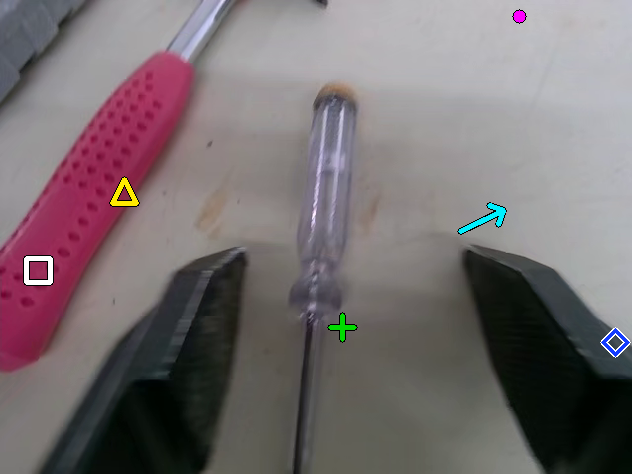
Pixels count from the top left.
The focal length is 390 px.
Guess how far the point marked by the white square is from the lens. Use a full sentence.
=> The z-distance from the camera to the point marked by the white square is 96 mm.
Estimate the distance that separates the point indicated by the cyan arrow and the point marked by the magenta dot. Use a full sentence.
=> The point marked by the magenta dot lies at a distance from the point indicated by the cyan arrow of about 87 mm.
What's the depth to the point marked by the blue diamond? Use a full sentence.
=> The depth of the point marked by the blue diamond is 58 mm.
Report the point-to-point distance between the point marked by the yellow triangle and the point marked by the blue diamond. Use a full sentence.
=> From the point marked by the yellow triangle to the point marked by the blue diamond it is 118 mm.
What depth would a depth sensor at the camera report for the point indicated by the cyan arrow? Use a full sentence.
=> The point indicated by the cyan arrow is at a depth of 107 mm.
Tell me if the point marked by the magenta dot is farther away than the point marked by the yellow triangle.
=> Yep.
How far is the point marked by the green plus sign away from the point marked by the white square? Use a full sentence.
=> The straight-line distance between the point marked by the green plus sign and the point marked by the white square is 78 mm.
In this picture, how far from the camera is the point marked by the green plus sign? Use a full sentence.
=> From the viewpoint of this photo, the point marked by the green plus sign is 93 mm away.
